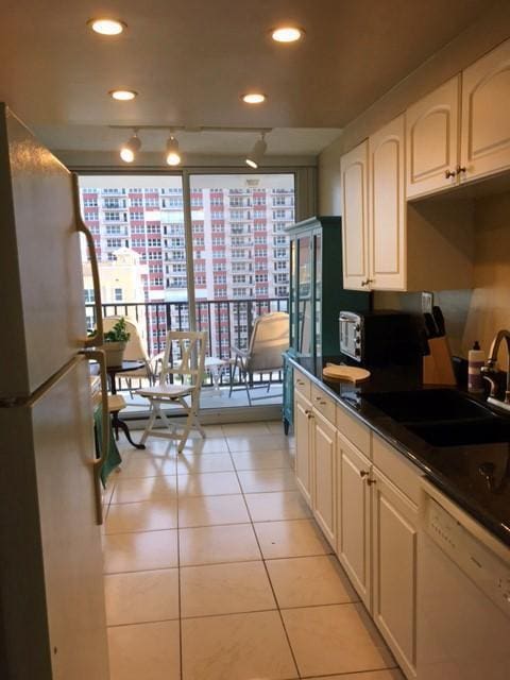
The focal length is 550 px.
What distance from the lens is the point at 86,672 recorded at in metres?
1.31

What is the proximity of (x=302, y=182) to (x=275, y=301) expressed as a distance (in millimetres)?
1318

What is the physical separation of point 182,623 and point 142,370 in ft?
11.1

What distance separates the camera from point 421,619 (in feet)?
5.42

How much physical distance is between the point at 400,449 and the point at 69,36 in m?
1.89

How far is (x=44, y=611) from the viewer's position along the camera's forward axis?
96 centimetres

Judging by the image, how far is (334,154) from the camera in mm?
4500

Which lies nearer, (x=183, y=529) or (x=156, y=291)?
(x=183, y=529)

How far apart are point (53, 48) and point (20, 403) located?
1.79 metres

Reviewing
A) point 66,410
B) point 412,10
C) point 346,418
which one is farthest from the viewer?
point 346,418

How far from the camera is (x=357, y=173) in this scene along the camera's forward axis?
3111 millimetres

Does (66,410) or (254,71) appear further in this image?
(254,71)

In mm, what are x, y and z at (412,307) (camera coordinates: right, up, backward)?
(939, 193, -3281)

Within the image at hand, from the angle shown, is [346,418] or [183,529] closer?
[346,418]

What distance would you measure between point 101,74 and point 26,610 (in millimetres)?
2221

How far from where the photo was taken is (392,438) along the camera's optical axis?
182 cm

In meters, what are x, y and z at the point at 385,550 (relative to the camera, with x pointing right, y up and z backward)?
(0.47, -0.75, -1.97)

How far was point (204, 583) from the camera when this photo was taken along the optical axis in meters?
2.61

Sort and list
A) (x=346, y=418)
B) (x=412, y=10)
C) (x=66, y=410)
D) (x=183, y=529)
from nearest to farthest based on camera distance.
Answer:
(x=66, y=410)
(x=412, y=10)
(x=346, y=418)
(x=183, y=529)

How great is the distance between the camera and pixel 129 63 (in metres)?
2.29

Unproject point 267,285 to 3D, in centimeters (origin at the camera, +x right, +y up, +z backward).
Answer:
(12, 56, -561)

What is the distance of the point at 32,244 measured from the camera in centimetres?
100

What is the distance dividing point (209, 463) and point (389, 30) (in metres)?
3.13
